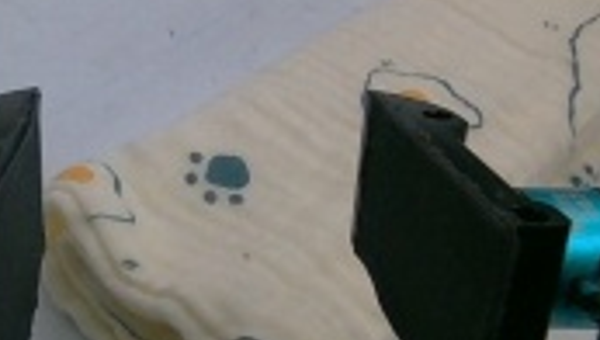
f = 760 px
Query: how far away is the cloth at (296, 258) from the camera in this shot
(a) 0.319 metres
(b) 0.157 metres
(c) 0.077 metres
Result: (b) 0.157 metres
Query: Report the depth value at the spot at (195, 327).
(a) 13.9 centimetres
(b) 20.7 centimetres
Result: (a) 13.9 centimetres
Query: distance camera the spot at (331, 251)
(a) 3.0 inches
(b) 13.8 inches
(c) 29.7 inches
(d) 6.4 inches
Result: (d) 6.4 inches
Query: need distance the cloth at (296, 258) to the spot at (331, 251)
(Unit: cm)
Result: 0.8 centimetres.
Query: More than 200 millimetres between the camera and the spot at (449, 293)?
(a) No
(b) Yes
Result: (a) No
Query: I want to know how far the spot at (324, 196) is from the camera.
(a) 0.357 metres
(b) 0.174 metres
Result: (b) 0.174 metres
